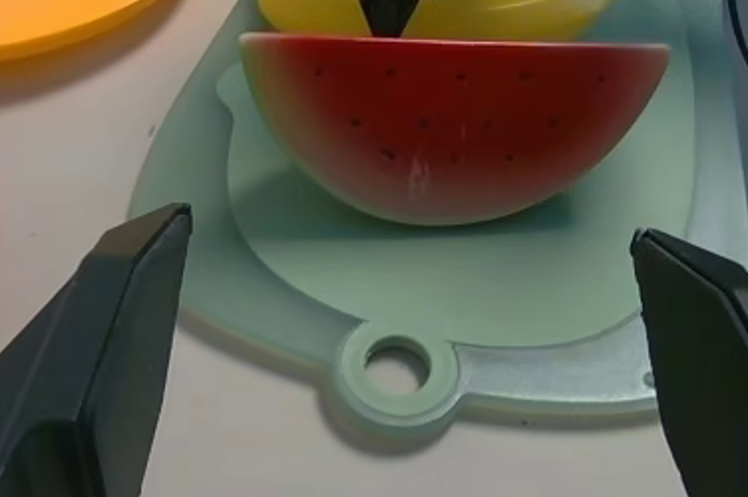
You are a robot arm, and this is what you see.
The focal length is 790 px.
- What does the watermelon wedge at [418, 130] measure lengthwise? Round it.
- ~0.11 m
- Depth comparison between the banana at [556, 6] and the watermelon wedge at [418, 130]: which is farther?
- the banana
